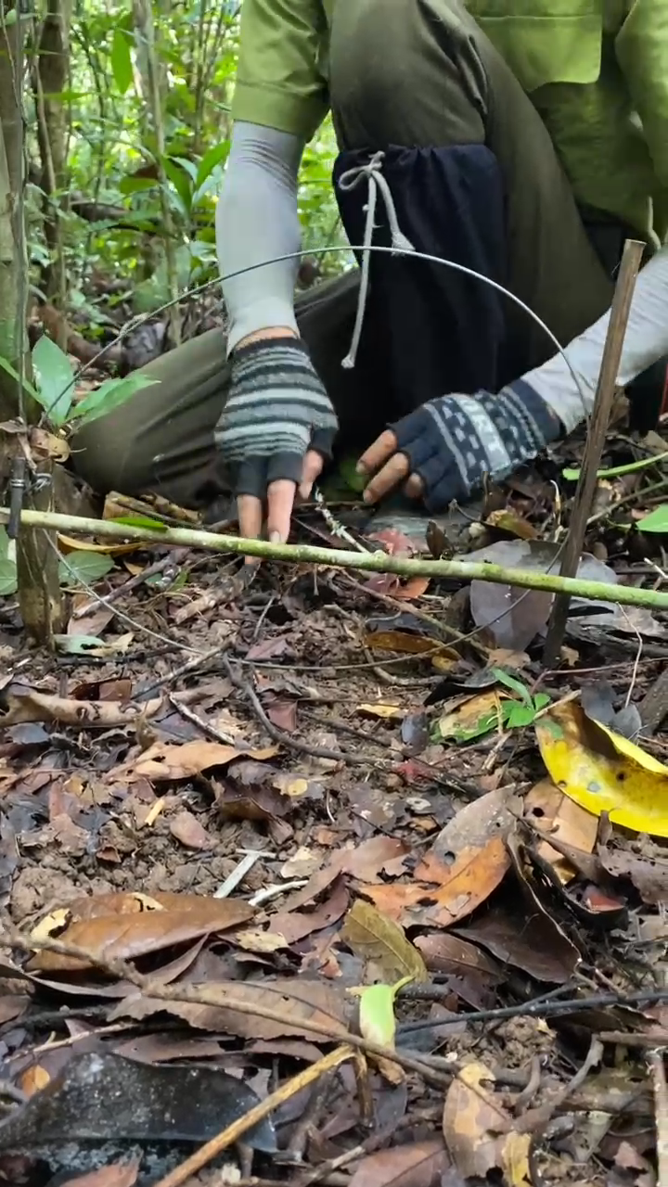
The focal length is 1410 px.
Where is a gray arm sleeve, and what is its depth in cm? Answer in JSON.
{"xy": [258, 227], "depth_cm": 134.3}
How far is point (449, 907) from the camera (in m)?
0.781
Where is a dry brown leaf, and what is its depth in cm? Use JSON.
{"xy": [254, 994], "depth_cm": 72.6}
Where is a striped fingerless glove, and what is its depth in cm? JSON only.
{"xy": [473, 440], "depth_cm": 116.1}
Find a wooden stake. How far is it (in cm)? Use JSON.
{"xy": [593, 441], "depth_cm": 90.6}
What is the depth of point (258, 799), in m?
0.870
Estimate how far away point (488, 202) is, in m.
1.224
